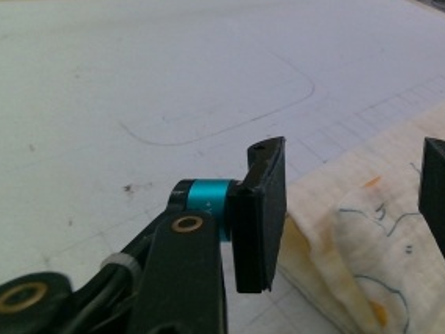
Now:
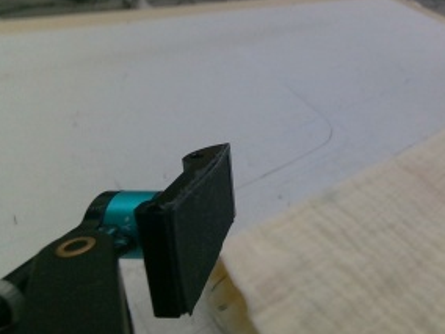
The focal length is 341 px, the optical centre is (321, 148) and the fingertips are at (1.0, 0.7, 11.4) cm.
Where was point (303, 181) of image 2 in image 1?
[289, 124]
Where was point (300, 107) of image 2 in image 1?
[284, 68]
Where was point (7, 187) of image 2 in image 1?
[20, 123]
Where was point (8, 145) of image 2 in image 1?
[16, 91]
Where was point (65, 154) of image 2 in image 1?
[70, 99]
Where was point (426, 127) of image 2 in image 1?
[400, 87]
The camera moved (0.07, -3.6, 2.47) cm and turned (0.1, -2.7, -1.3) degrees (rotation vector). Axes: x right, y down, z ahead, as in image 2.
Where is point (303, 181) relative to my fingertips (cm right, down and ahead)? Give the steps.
Match in image 1: (289, 124)
Lens distortion: small
Without the rotation = (289, 124) rotated by (-0.1, 2.7, 1.3) degrees = (306, 124)
Parallax in y = 124 − 181 = -57 px
Pixels from centre = 124 − 148 = -24 px
Depth = (focal length × move down − pixels from centre × move ahead) / parallax = (341 × (-3.6) − (-24) × 2.47) / (-57) = (-1227.6 − (-59.28)) / (-57) = -1168.32 / (-57) = 20.5 cm
Right of the camera = (x − centre x) × depth / focal length = (303 − 321) × 20.5 / 341 = -1.1 cm
Down from the camera = (y − centre y) × depth / focal length = (181 − 148) × 20.5 / 341 = 2.0 cm
From the fingertips = (right, down, depth) − fingertips = (-1.1, 2.0, 20.5) − (1.0, 0.7, 11.4) = (-2.1, 1.3, 9.1) cm
Between the fingers? no
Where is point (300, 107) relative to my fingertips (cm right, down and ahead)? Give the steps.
Match in image 1: (284, 68)
Lens distortion: small
Without the rotation = (284, 68) rotated by (-0.1, 2.7, 1.3) degrees = (302, 68)
Parallax in y = 68 − 107 = -39 px
Pixels from centre = 68 − 148 = -80 px
Depth = (focal length × move down − pixels from centre × move ahead) / parallax = (341 × (-3.6) − (-80) × 2.47) / (-39) = (-1227.6 − (-197.6)) / (-39) = -1030 / (-39) = 26.4 cm
Right of the camera = (x − centre x) × depth / focal length = (300 − 321) × 26.4 / 341 = -1.6 cm
Down from the camera = (y − centre y) × depth / focal length = (107 − 148) × 26.4 / 341 = -3.2 cm
From the fingertips = (right, down, depth) − fingertips = (-1.6, -3.2, 26.4) − (1.0, 0.7, 11.4) = (-2.6, -3.9, 15.0) cm
Between the fingers? no
